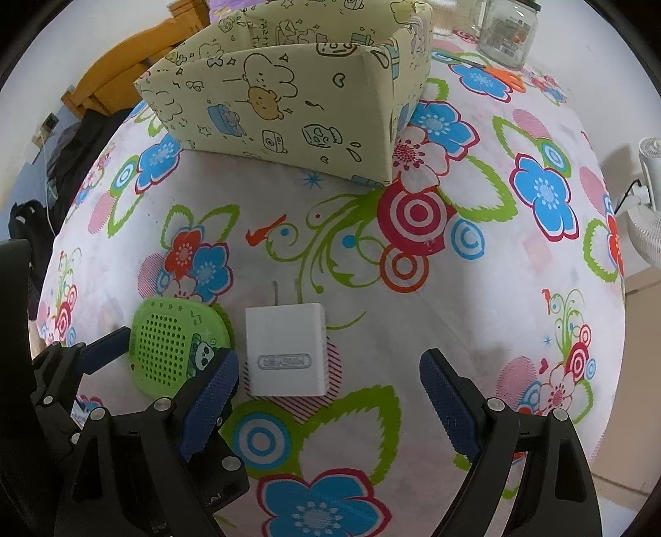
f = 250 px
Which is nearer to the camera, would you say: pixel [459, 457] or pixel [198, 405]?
Pixel [198, 405].

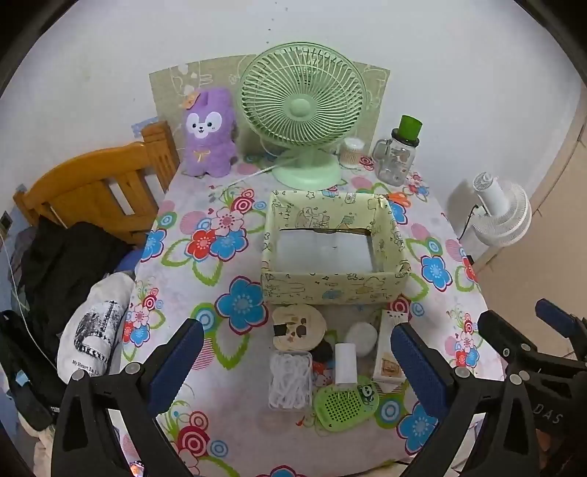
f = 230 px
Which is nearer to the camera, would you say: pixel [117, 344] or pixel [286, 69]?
Pixel [286, 69].

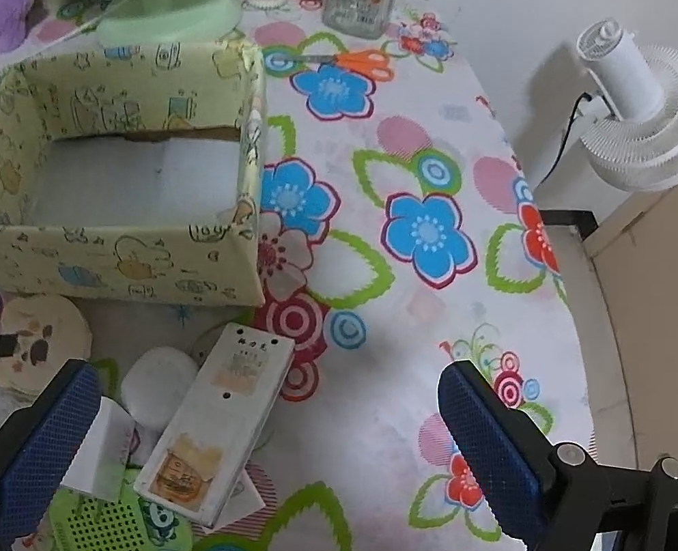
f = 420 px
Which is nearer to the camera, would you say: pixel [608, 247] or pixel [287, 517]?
Pixel [287, 517].

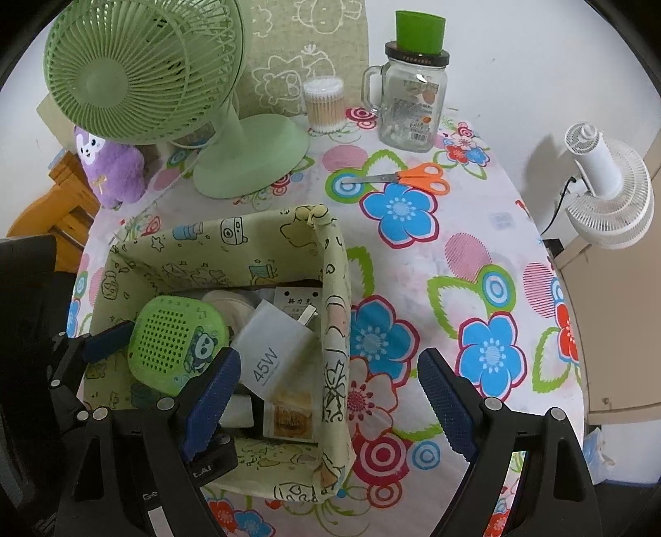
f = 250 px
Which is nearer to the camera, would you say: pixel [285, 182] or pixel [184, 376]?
Pixel [184, 376].

